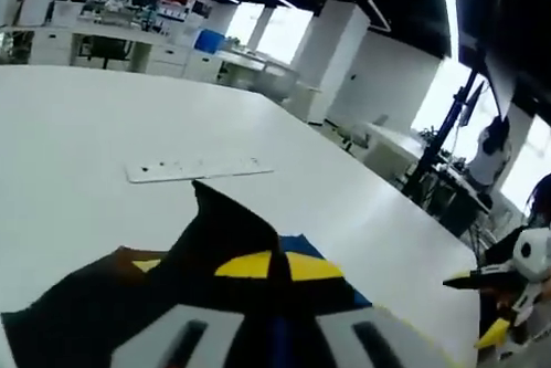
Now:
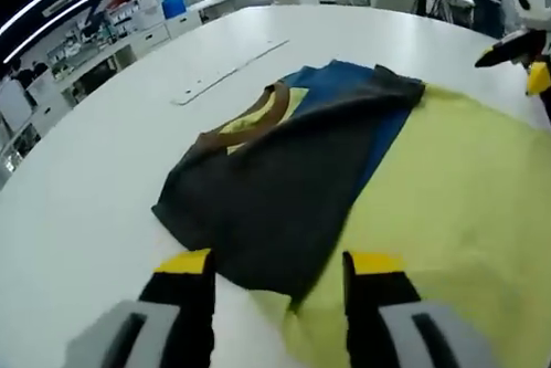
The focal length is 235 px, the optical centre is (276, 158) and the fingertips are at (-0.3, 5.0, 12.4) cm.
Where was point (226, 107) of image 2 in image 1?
[165, 226]
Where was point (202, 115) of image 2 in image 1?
[138, 216]
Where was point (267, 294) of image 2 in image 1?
out of view
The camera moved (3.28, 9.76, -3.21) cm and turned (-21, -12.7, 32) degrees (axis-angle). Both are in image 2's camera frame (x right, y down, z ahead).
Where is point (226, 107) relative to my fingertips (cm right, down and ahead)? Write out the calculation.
In image 1: (165, 226)
Lens distortion: too large to triangulate
Depth by eye ≈ 32.2 cm
Right of the camera ≈ -7.0 cm
Down from the camera ≈ -7.1 cm
Offset = (right, down, depth) - fingertips = (-7.0, -7.1, 32.2) - (-0.3, 5.0, 12.4) = (-6.7, -12.1, 19.8) cm
If I closed now, would that point be between the fingertips? no
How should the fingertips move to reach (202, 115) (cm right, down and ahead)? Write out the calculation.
In image 1: (138, 216)
Lens distortion: too large to triangulate
Depth by eye ≈ 32.0 cm
Right of the camera ≈ -10.6 cm
Down from the camera ≈ -6.1 cm
Offset = (right, down, depth) - fingertips = (-10.6, -6.1, 32.0) - (-0.3, 5.0, 12.4) = (-10.3, -11.1, 19.6) cm
If I closed now, would that point be between the fingertips? no
